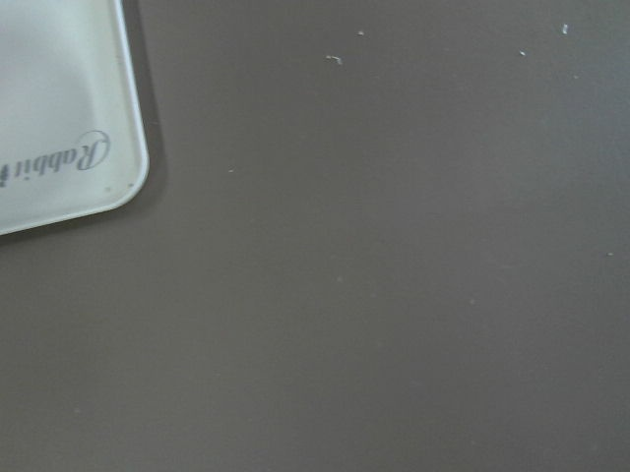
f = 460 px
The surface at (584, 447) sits 31.8 cm from the camera.
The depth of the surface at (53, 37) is 34.5 cm.
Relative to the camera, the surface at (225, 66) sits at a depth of 34.3 cm.
